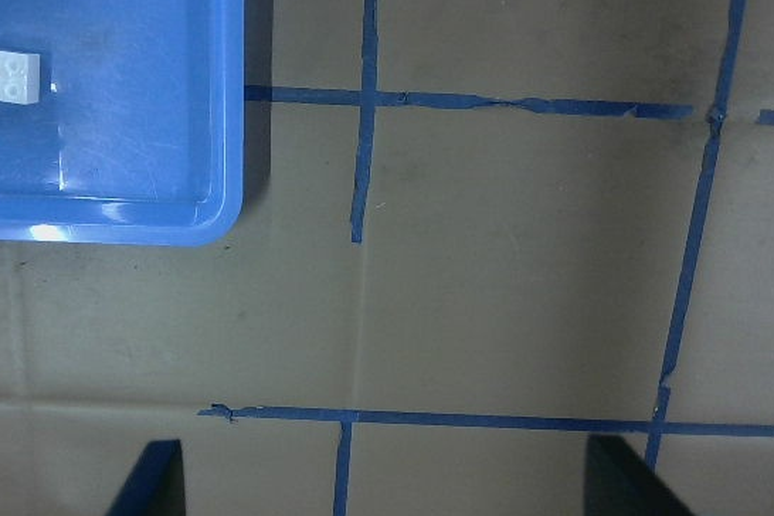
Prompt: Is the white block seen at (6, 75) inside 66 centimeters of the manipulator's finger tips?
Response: yes

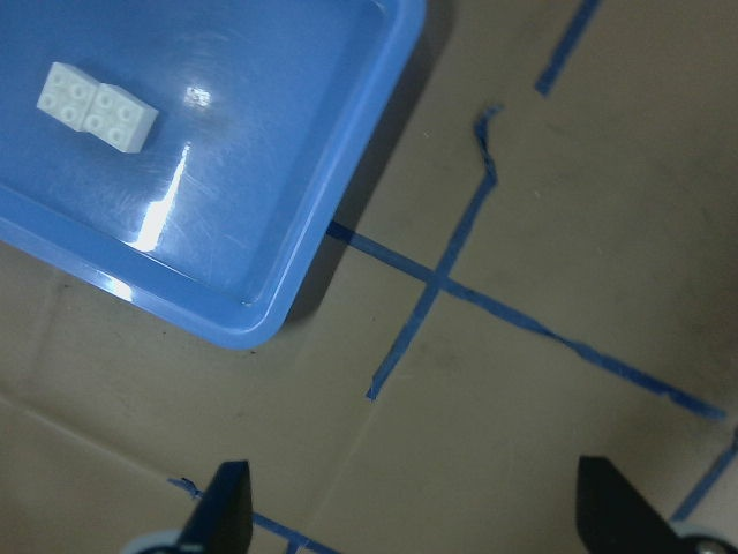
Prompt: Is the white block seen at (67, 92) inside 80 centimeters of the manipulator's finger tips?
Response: yes

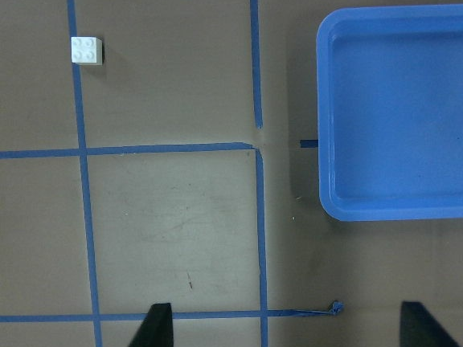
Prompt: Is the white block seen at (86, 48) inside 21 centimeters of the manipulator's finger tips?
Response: no

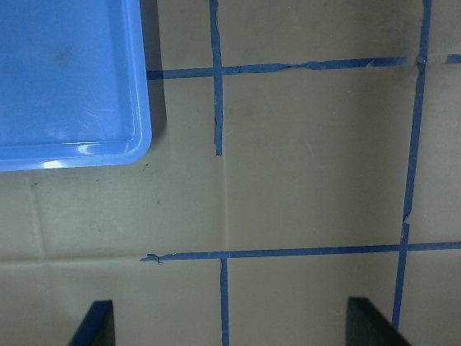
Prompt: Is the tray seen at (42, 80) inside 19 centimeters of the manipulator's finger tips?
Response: no

